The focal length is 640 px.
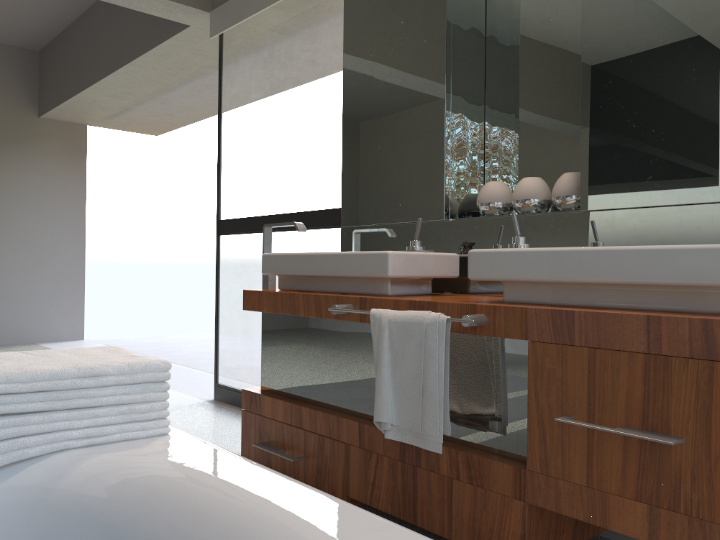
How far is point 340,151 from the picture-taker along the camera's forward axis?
17.6 feet

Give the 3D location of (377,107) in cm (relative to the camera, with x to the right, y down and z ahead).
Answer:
(7, -68, 264)

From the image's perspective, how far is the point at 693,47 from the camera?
1713mm

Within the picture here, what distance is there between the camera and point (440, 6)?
2.39m

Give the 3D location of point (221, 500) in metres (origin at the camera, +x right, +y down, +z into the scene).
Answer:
(-0.18, 0.29, 0.81)

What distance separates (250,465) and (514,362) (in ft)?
3.00

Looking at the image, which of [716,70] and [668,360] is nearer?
[668,360]

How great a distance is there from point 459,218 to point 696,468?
1260mm

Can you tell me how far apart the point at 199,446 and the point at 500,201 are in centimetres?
153

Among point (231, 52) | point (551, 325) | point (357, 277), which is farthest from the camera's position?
point (231, 52)

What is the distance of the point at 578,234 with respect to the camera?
1980 millimetres

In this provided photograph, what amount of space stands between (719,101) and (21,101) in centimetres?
658

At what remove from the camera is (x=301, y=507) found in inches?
30.7

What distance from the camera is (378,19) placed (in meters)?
2.65

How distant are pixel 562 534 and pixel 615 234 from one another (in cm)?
86

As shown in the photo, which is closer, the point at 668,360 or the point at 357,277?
the point at 668,360

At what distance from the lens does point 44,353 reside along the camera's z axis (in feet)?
3.92

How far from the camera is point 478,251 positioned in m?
1.77

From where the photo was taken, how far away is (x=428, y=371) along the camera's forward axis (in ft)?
5.56

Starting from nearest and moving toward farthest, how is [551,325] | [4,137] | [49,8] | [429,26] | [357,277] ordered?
[551,325] → [357,277] → [429,26] → [49,8] → [4,137]

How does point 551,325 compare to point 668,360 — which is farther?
point 551,325

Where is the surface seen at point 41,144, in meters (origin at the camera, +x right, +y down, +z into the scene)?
(-3.29, -1.29, 6.55)

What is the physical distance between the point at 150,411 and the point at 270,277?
5.59 feet
